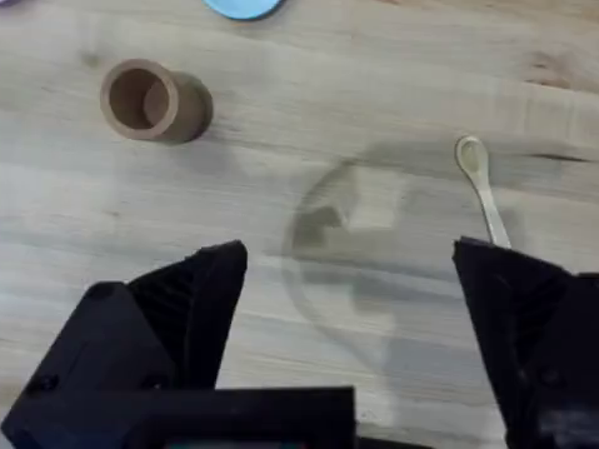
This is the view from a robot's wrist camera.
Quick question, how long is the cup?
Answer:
It comes to about 8.5 cm.
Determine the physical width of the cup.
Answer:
5.4 cm
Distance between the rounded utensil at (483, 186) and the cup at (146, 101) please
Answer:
The distance is about 29.8 cm.
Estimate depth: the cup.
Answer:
That's 39.2 cm.
